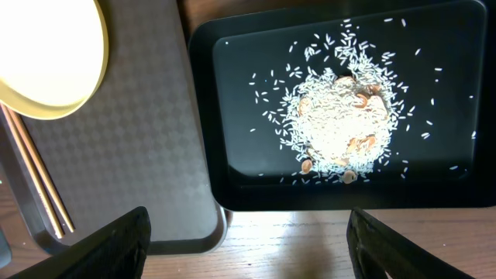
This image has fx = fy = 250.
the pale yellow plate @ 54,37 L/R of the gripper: left
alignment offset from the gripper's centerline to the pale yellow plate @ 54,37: left 225 mm / up 57 mm
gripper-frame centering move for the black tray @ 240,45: left 6 mm / up 51 mm
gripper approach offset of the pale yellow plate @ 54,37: 240 mm
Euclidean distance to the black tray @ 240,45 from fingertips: 207 mm
